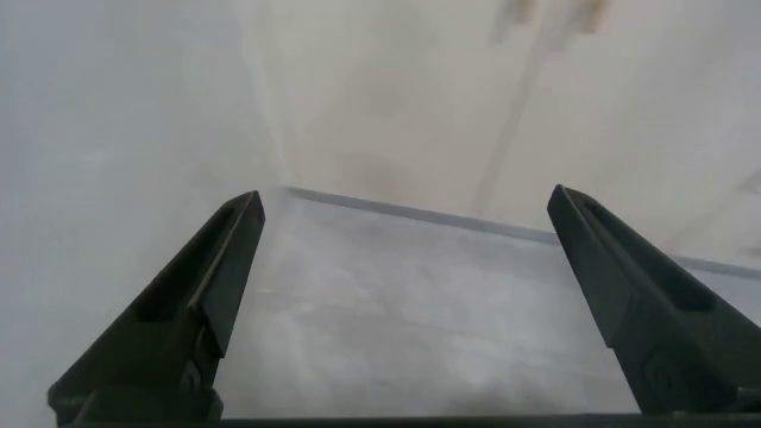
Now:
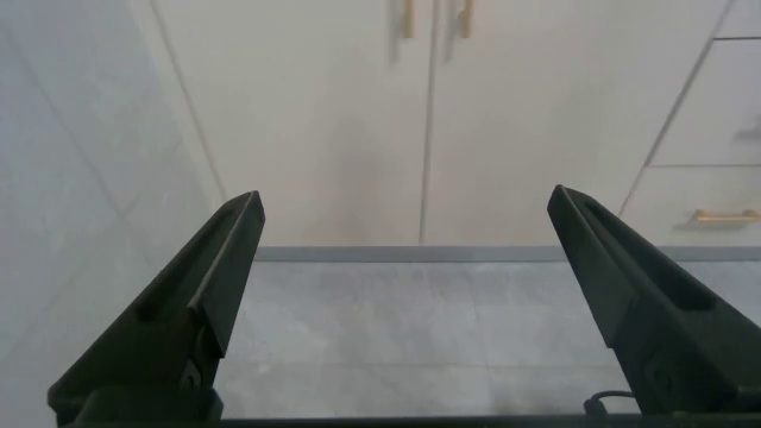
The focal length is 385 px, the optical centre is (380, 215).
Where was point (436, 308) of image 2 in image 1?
[474, 277]
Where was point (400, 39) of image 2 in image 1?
[510, 22]
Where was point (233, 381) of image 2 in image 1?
[279, 312]
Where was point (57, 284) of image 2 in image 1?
[150, 242]
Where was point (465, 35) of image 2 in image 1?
[589, 30]
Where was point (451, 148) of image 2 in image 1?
[531, 137]
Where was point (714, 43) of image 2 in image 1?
out of view
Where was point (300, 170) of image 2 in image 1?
[370, 132]
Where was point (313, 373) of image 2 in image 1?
[351, 318]
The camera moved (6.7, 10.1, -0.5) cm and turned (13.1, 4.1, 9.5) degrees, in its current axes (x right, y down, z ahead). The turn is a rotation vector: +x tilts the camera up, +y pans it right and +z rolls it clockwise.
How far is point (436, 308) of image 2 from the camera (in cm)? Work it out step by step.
Match in image 1: (474, 277)
Lens distortion: small
With the camera's turn undone = (474, 277) rotated by (-13.1, -4.1, -9.5) degrees = (467, 355)
Disparity in y = 355 - 308 = 47 px
Pixels from centre = 355 - 215 = 140 px
Depth = (focal length * move down - pixels from centre * move ahead) / disparity = (385 * 10.1 - 140 * (-0.5)) / 47 = (3888.5 - (-70)) / 47 = 3958.5 / 47 = 84.2 cm
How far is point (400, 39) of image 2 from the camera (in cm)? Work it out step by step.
Match in image 1: (510, 22)
Lens distortion: small
With the camera's turn undone = (510, 22) rotated by (-13.1, -4.1, -9.5) degrees = (447, 110)
Disparity in y = 110 - 39 = 71 px
Pixels from centre = 110 - 215 = -105 px
Depth = (focal length * move down - pixels from centre * move ahead) / disparity = (385 * 10.1 - (-105) * (-0.5)) / 71 = (3888.5 - 52.5) / 71 = 3836 / 71 = 54.0 cm
